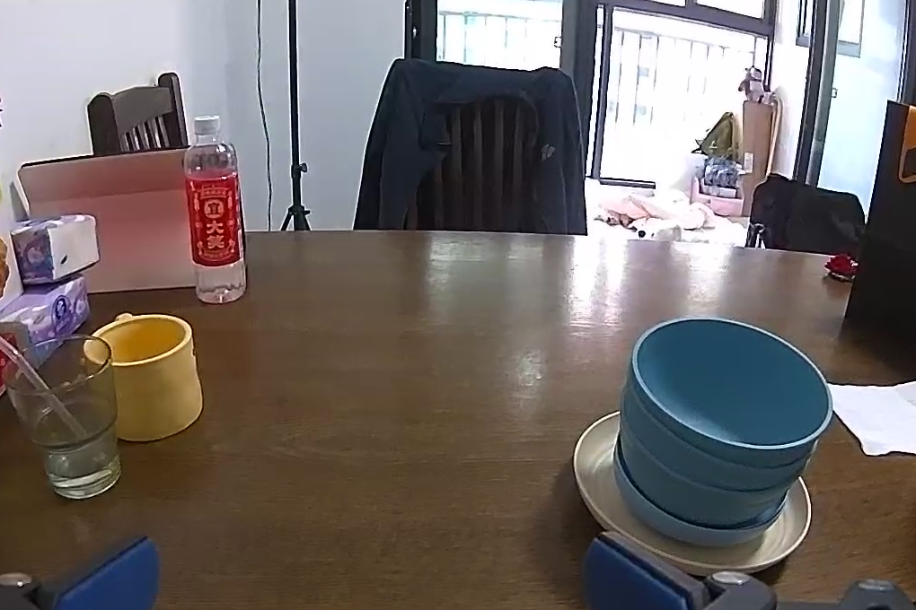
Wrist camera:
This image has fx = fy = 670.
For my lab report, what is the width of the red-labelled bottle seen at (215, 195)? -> 6.4 centimeters
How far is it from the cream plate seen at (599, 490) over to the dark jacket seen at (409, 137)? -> 125.9 centimeters
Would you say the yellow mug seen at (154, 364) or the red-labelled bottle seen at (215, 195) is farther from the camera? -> the red-labelled bottle
